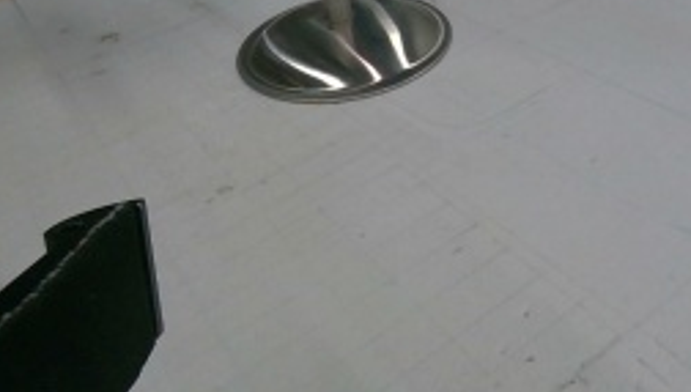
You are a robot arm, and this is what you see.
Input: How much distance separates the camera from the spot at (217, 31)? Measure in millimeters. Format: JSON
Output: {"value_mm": 454}
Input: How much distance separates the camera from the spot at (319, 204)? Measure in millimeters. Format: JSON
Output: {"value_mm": 292}
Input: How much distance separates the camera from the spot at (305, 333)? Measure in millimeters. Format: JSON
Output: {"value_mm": 236}
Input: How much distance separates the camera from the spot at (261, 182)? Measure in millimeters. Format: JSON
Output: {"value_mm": 312}
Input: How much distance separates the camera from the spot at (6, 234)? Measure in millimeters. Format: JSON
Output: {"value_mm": 313}
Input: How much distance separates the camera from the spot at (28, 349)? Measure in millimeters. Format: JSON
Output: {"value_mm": 64}
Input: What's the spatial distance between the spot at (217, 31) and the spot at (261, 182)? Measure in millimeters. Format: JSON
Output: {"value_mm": 191}
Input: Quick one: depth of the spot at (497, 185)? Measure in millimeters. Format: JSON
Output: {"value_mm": 282}
